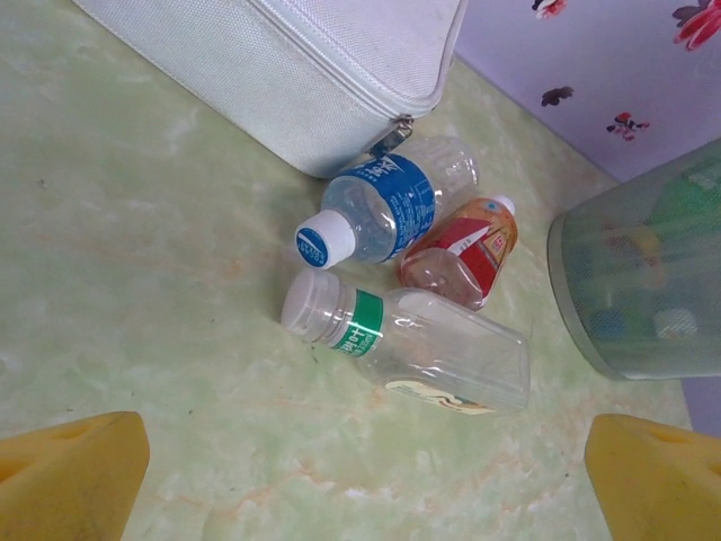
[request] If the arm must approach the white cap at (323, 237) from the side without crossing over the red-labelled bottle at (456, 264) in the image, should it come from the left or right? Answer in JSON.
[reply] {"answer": "left"}
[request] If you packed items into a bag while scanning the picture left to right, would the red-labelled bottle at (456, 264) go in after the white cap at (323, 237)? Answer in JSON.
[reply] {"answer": "yes"}
